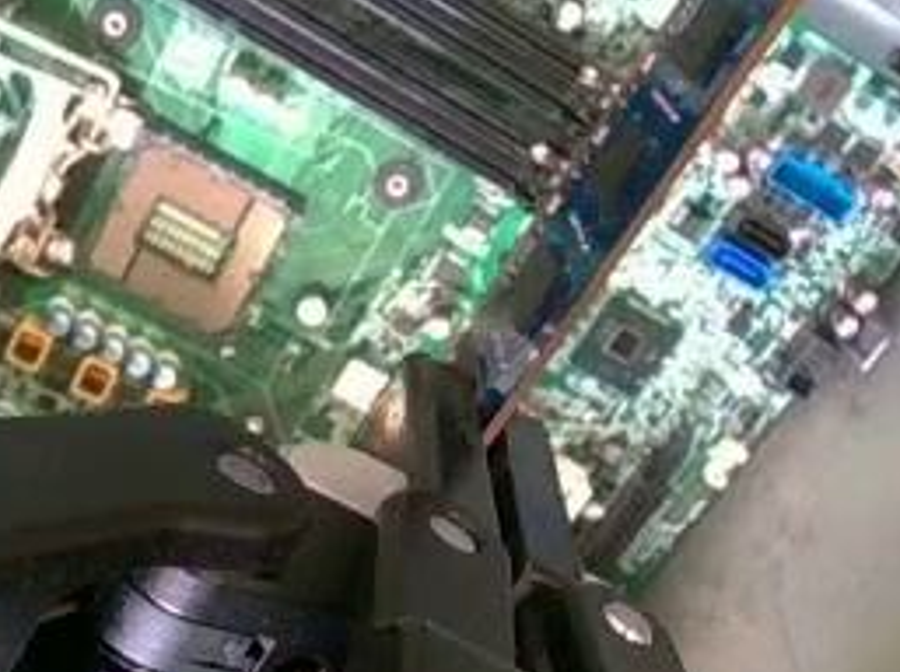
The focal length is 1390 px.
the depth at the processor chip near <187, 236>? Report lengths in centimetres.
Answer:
Roughly 34.1 cm.
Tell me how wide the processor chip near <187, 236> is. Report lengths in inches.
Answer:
The processor chip near <187, 236>: about 1.5 in.
